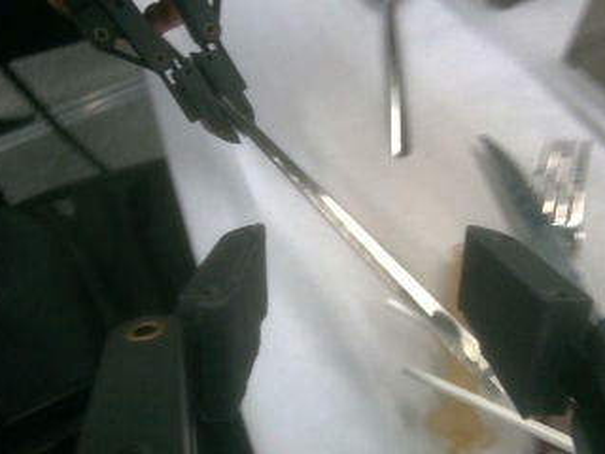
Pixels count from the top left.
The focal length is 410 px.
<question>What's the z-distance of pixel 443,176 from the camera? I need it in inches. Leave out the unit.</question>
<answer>8.4</answer>
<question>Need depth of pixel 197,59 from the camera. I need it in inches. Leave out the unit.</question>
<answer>7.3</answer>
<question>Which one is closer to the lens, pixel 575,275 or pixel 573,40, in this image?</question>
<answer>pixel 575,275</answer>
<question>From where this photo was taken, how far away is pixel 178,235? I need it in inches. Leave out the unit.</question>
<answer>11.7</answer>
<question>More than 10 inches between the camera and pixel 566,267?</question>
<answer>No.</answer>
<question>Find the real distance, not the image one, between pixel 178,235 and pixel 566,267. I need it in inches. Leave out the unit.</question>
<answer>9.4</answer>
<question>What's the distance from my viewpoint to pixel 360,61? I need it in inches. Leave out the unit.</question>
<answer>10.5</answer>
